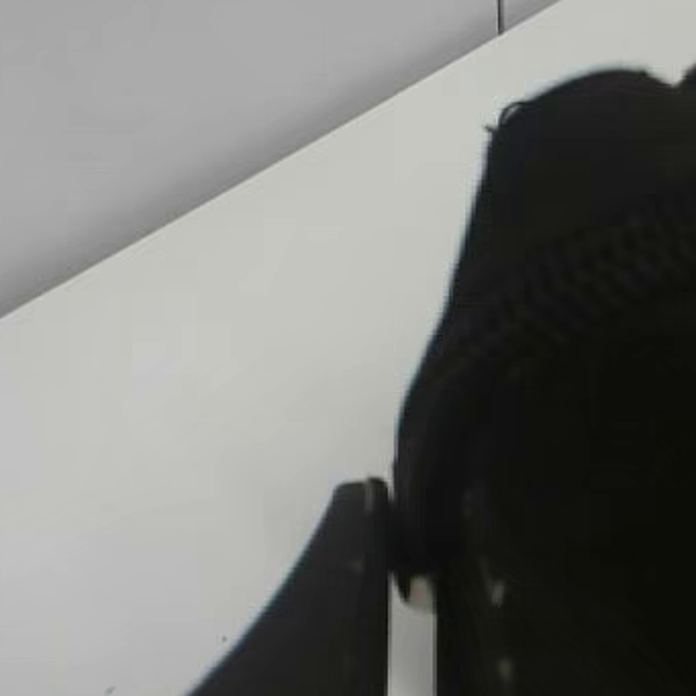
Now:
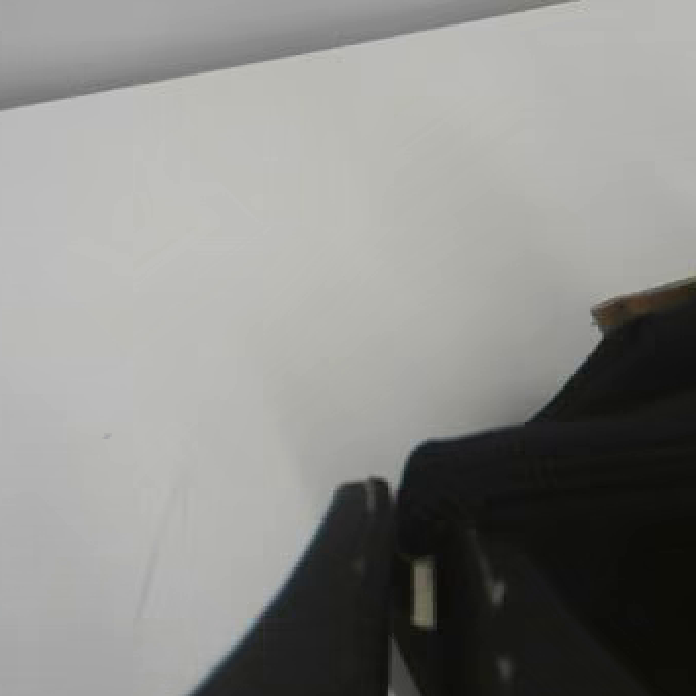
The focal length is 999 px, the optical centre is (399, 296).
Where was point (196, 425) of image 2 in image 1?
[158, 691]
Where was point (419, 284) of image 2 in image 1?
[374, 419]
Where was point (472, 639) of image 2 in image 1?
on the gripper
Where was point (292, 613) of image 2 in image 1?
on the gripper
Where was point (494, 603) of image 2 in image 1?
on the gripper
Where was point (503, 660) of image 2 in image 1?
on the gripper
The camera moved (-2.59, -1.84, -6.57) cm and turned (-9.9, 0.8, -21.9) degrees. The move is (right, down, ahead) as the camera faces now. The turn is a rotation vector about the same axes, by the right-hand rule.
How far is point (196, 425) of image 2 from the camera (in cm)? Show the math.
Same point in image 1: (158, 691)
Lens distortion: small
With the camera's turn undone = (158, 691) rotated by (9.9, -0.8, 21.9) degrees = (61, 394)
Shift in x = 61 − 196 = -135 px
Pixels from centre = 61 − 399 = -338 px
Depth = (focal length × move right − pixels from centre × move ahead) ÷ shift = (999 × (-2.59) − (-338) × (-6.57)) ÷ (-135) = (-2587.41 − 2220.66) ÷ (-135) = -4808.07 ÷ (-135) = 35.6 cm
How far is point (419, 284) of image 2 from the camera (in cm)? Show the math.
Same point in image 1: (374, 419)
Lens distortion: small
With the camera's turn undone = (374, 419) rotated by (9.9, -0.8, 21.9) degrees = (349, 229)
Shift in x = 349 − 419 = -70 px
Pixels from centre = 349 − 399 = -50 px
Depth = (focal length × move right − pixels from centre × move ahead) ÷ shift = (999 × (-2.59) − (-50) × (-6.57)) ÷ (-70) = (-2587.41 − 328.5) ÷ (-70) = -2915.91 ÷ (-70) = 41.7 cm
